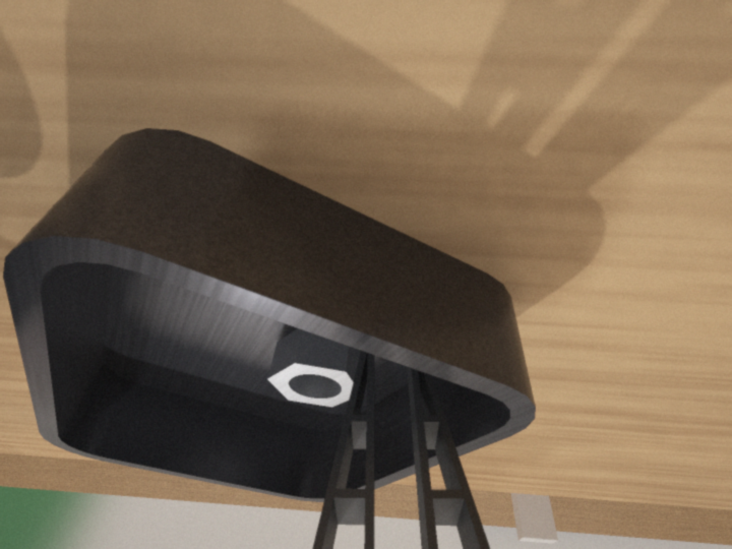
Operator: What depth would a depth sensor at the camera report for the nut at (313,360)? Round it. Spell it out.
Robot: Twelve centimetres.
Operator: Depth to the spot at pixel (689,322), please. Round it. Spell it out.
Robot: Eleven centimetres.
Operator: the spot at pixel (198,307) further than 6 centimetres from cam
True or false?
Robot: True.
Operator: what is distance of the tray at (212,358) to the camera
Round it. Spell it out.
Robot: Fourteen centimetres.
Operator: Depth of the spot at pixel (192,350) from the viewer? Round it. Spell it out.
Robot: Fourteen centimetres.
